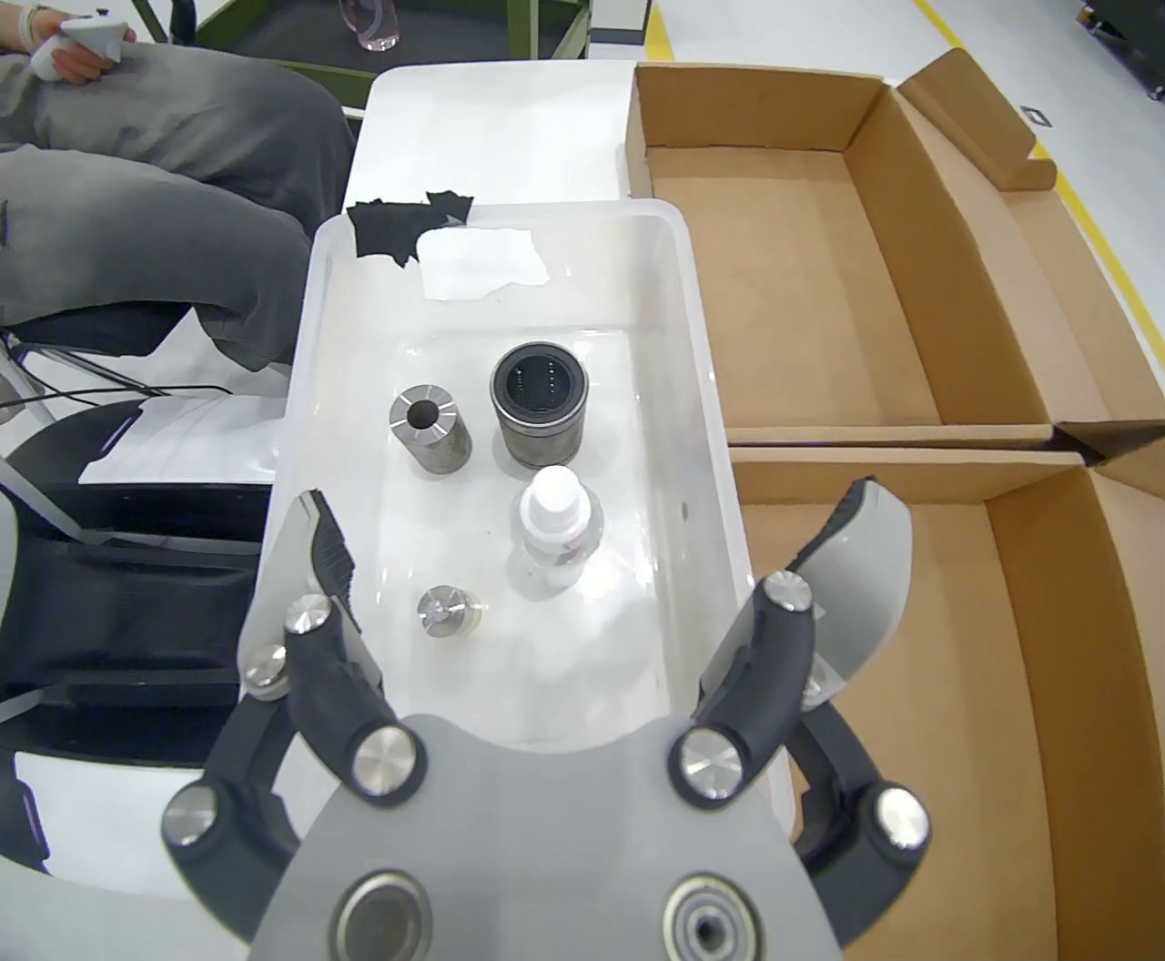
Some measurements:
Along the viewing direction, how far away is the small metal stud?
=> 212 mm
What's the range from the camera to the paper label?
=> 261 mm
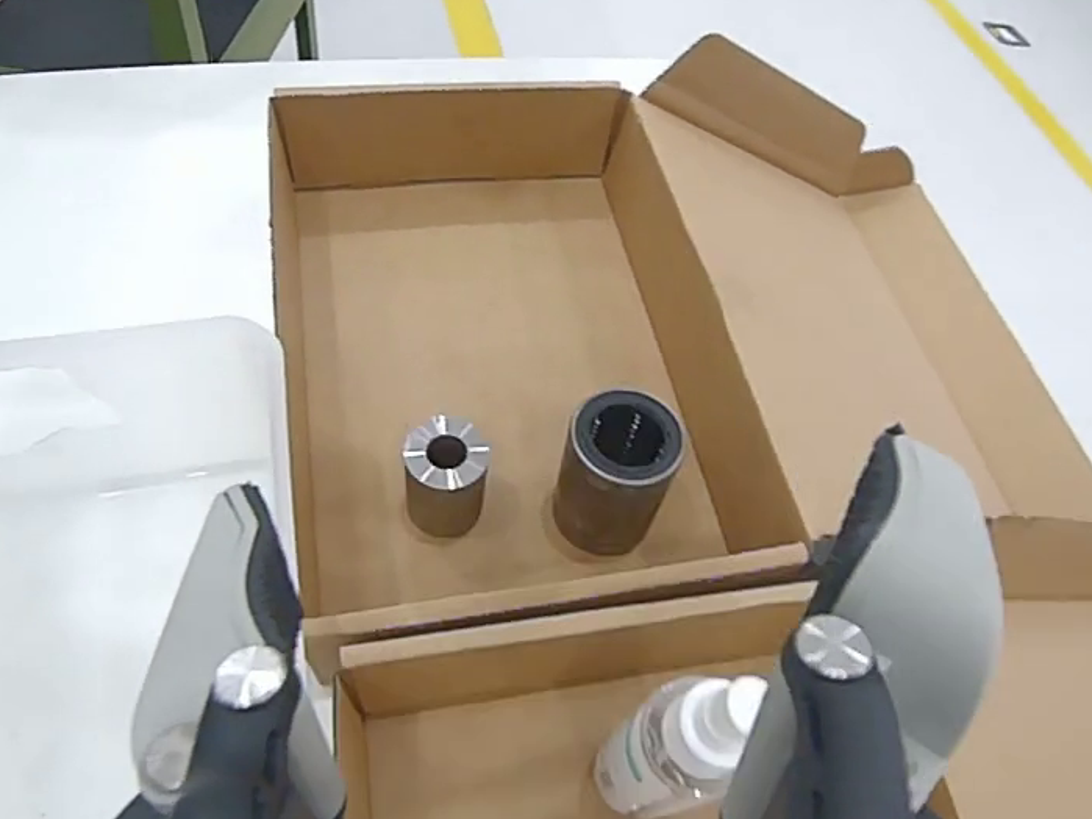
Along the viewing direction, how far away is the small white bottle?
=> 225 mm
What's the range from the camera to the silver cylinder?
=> 329 mm
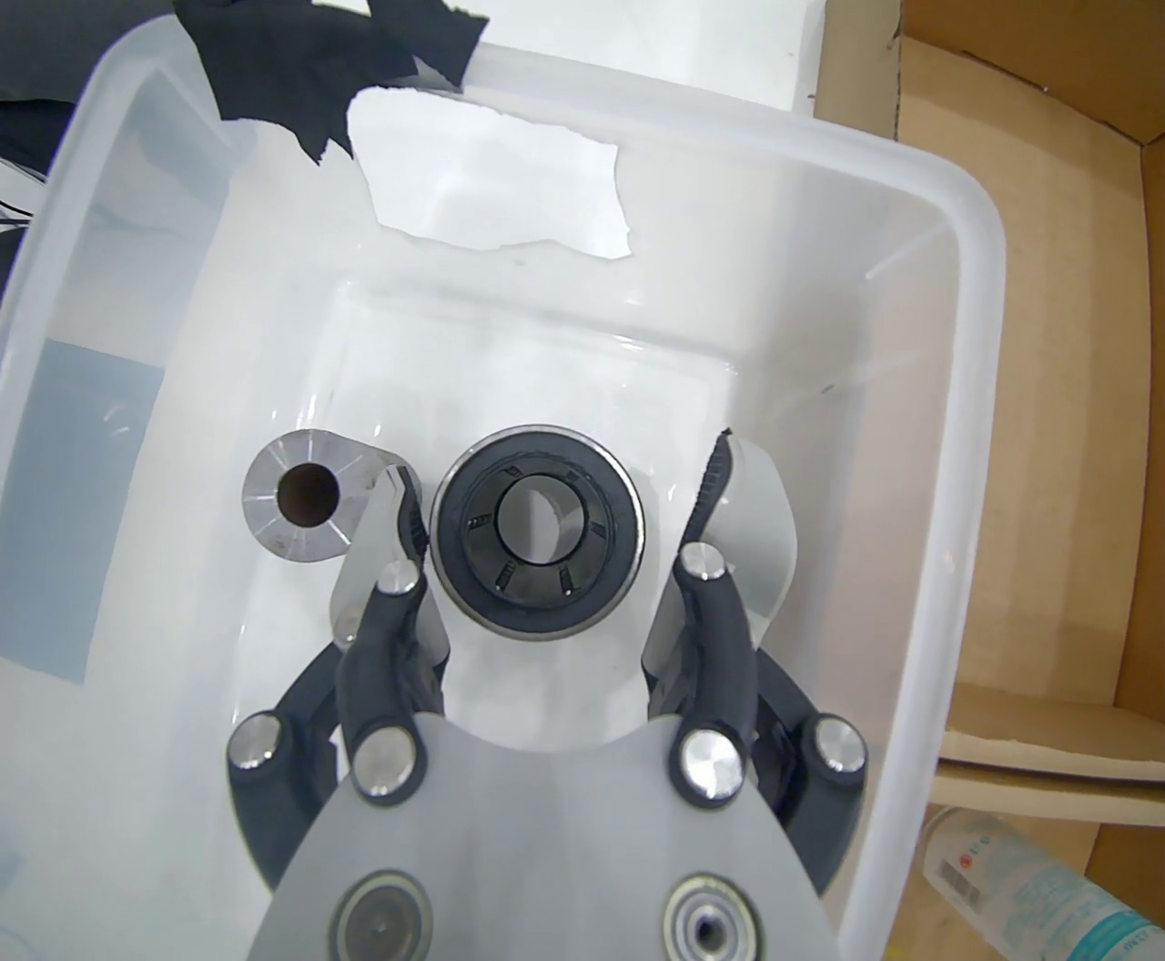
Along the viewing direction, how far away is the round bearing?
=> 104 mm
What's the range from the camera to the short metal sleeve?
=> 120 mm
